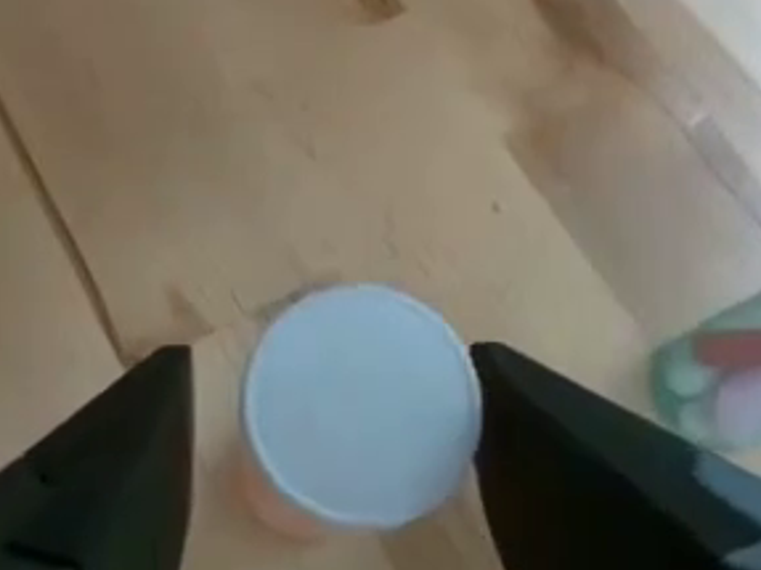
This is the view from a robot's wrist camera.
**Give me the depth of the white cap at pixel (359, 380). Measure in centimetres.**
Roughly 9.4 cm

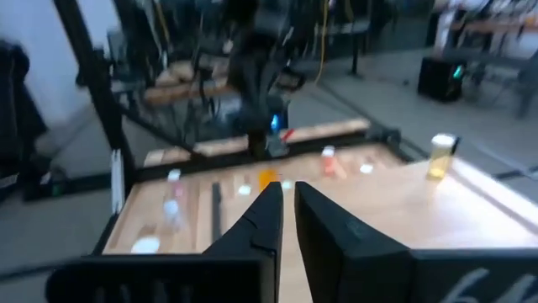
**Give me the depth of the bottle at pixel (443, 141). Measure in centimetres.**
Roughly 38.6 cm

